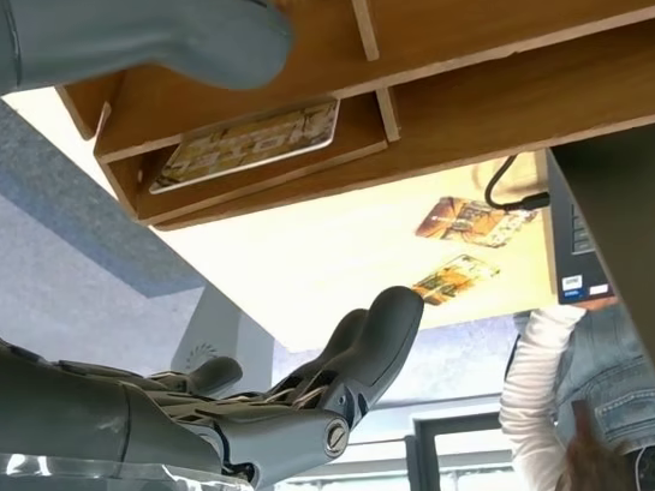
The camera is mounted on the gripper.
### Which would the camera see as farther away: the surface at (432, 459) or the surface at (561, 246)?
The surface at (432, 459).

### Which would the camera see as farther away: the surface at (45, 198) or the surface at (435, 162)?
The surface at (45, 198).

### Which would the camera see as farther away: the surface at (606, 235) or the surface at (460, 305)?
The surface at (460, 305).

### Based on this photo, what's the distance between the surface at (435, 162) and the surface at (432, 459)?
4.178 m.

### How far away from the viewer does the surface at (335, 208) sit?
0.406 m.

